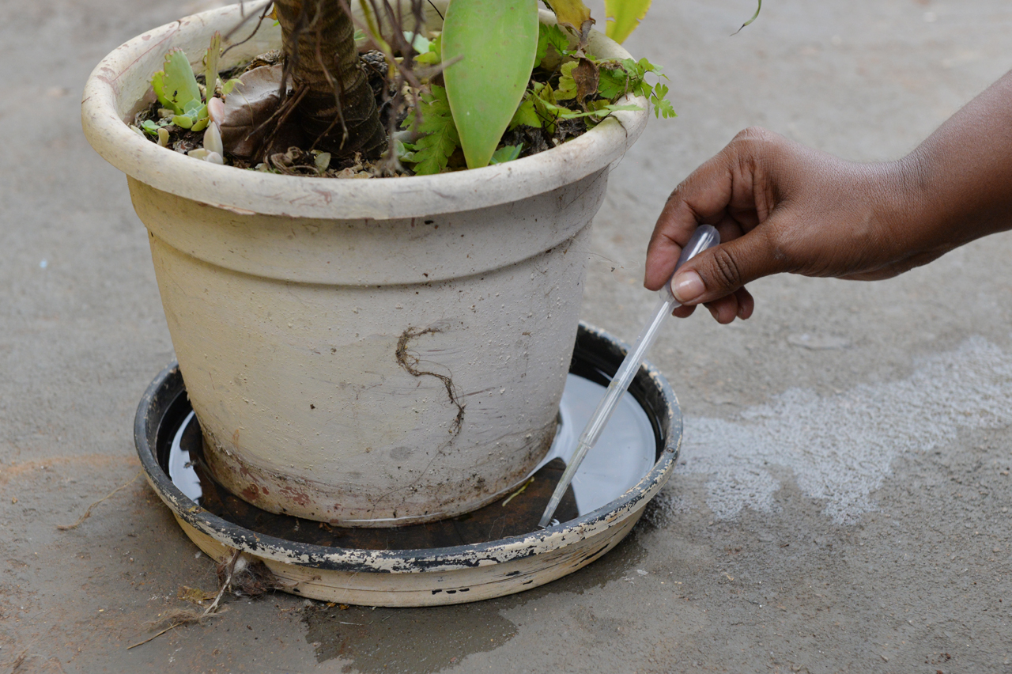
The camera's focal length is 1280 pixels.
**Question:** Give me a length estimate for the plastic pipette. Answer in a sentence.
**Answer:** The longest measurement of the plastic pipette is around 14.5 cm.

